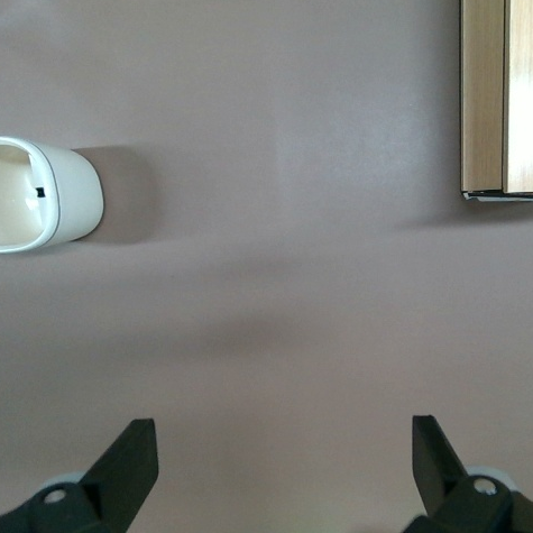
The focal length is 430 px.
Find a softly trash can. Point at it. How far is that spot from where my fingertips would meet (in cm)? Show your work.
Where the fingertips would meet: at (288, 413), depth ~ 15.5 cm
Softly trash can: at (25, 195), depth ~ 59.5 cm
Ahead = object depth - fingertip depth = 59.5 - 15.5 = 44.0 cm
Right of the fingertips ~ -39.4 cm
Down from the fingertips ~ -14.9 cm
Total distance = sqrt(ahead**2 + right**2 + down**2) = sqrt(44.0**2 + (-39.4)**2 + (-14.9)**2) = 60.9 cm
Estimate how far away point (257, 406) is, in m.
0.666
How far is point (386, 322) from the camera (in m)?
0.640
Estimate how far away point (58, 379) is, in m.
0.665
